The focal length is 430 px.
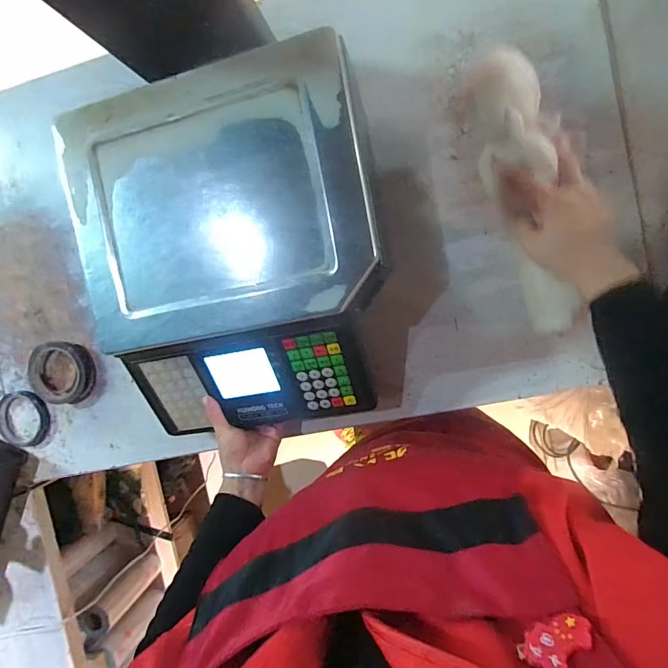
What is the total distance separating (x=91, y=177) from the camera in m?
0.500

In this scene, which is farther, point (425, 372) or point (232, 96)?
point (425, 372)

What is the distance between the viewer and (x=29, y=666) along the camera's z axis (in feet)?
2.471

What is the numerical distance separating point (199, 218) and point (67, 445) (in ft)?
1.574

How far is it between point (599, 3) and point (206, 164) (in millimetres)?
535

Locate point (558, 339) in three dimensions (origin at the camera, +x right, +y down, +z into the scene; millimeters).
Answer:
(301, 7, 575)

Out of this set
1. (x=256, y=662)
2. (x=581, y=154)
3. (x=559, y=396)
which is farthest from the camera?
(x=559, y=396)

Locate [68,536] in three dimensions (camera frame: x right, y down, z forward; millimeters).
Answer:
(-589, 449, 949)

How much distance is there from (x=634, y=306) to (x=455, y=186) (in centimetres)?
28.3

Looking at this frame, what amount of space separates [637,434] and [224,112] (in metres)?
0.527

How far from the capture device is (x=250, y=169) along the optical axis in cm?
47.3

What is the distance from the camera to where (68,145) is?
49.7 cm

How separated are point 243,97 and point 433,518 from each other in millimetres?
451

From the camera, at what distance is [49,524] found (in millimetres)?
757

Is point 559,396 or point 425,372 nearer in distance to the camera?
point 425,372

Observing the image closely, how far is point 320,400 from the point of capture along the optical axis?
56.8cm

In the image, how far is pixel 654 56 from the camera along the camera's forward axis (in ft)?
1.722

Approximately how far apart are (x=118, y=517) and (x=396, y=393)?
888 millimetres

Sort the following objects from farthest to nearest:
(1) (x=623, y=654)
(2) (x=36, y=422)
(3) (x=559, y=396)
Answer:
(3) (x=559, y=396) → (2) (x=36, y=422) → (1) (x=623, y=654)

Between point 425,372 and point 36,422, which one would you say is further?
point 36,422

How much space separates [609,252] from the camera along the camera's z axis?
16.70 inches

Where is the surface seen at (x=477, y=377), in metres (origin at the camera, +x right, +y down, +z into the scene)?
(0.202, 0.062, 0.603)

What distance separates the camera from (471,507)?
28.1 centimetres
